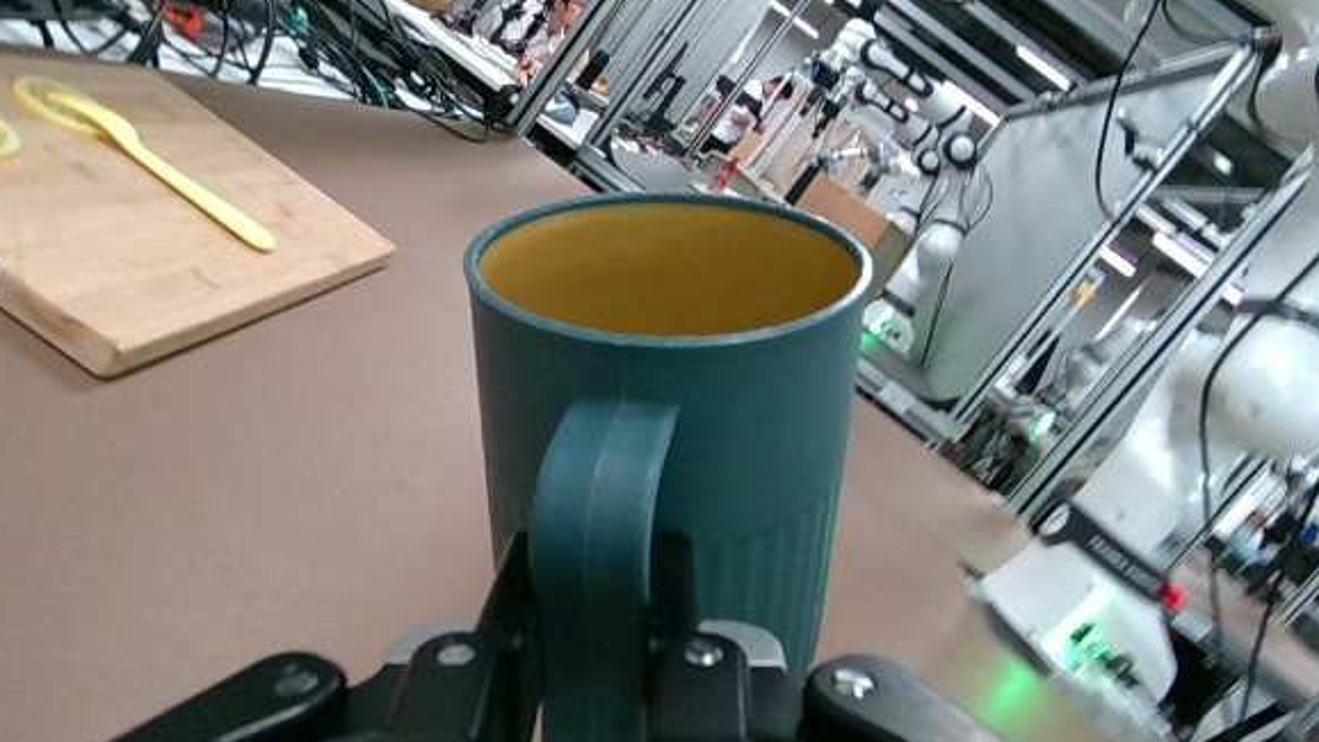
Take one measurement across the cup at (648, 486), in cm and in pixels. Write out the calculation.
Real span ≈ 6.5 cm
Edges: (488, 502), (840, 468)
Apparent span = √((840 - 488)² + (502 - 468)²) = 354 px
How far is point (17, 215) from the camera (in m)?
0.406
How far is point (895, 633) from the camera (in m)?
0.715
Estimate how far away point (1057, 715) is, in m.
0.793
